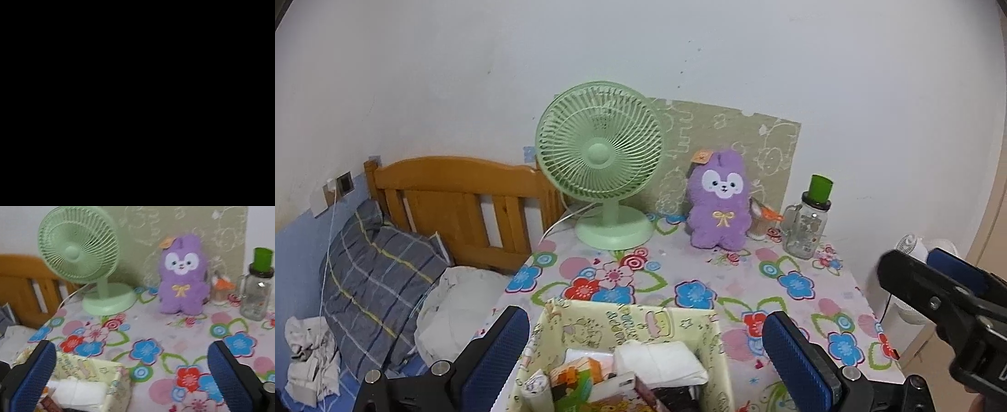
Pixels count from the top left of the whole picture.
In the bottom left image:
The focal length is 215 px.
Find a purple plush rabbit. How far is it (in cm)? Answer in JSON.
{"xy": [181, 277], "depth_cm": 55.2}
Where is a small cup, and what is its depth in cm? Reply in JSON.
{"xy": [221, 291], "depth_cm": 56.2}
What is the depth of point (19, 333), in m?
0.69
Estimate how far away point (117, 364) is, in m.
0.32
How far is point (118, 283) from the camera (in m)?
0.73
